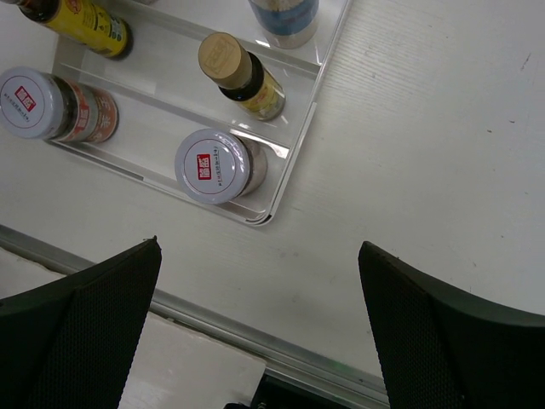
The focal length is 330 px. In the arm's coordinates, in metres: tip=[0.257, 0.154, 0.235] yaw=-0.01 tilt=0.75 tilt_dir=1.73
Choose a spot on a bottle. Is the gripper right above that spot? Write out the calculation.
Bottle: pixel (243, 80)
Going straight down, the gripper lands at: (298, 195)
Error right in the picture ≈ -0.026 m
Error up in the picture ≈ 0.089 m
Picture right, in the arm's axes = (cos(yaw), sin(yaw)) = (cos(-0.01), sin(-0.01)) = (1.000, -0.010)
Picture up, in the arm's axes = (-sin(yaw), cos(yaw)) = (0.010, 1.000)
Move = error right * picture right + error up * picture up = -0.026 * (1.000, -0.010) + 0.089 * (0.010, 1.000) = (-0.025, 0.089) m
New position = tip + move = (0.257, 0.154) + (-0.025, 0.089) = (0.232, 0.243) m
Length of the move = sqrt((-0.025)^2 + 0.089^2) = 0.092 m
Lined up (within 0.02 m)? 0.092 >= 0.02, so no
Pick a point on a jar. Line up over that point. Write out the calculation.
Jar: pixel (220, 166)
Going straight down, the gripper lands at: (298, 195)
Error right in the picture ≈ -0.054 m
Error up in the picture ≈ 0.032 m
Picture right, in the arm's axes = (cos(yaw), sin(yaw)) = (cos(-0.01), sin(-0.01)) = (1.000, -0.010)
Picture up, in the arm's axes = (-sin(yaw), cos(yaw)) = (0.010, 1.000)
Move = error right * picture right + error up * picture up = -0.054 * (1.000, -0.010) + 0.032 * (0.010, 1.000) = (-0.054, 0.033) m
New position = tip + move = (0.257, 0.154) + (-0.054, 0.033) = (0.203, 0.187) m
Length of the move = sqrt((-0.054)^2 + 0.033^2) = 0.063 m
Lined up before moving (within 0.02 m)? 0.063 >= 0.02, so no
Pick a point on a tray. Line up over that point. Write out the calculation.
Tray: pixel (167, 100)
Going straight down, the gripper lands at: (298, 195)
Error right in the picture ≈ -0.145 m
Error up in the picture ≈ 0.102 m
Picture right, in the arm's axes = (cos(yaw), sin(yaw)) = (cos(-0.01), sin(-0.01)) = (1.000, -0.010)
Picture up, in the arm's axes = (-sin(yaw), cos(yaw)) = (0.010, 1.000)
Move = error right * picture right + error up * picture up = -0.145 * (1.000, -0.010) + 0.102 * (0.010, 1.000) = (-0.144, 0.103) m
New position = tip + move = (0.257, 0.154) + (-0.144, 0.103) = (0.113, 0.257) m
Length of the move = sqrt((-0.144)^2 + 0.103^2) = 0.177 m
Lined up before moving (within 0.02 m)? 0.177 >= 0.02, so no
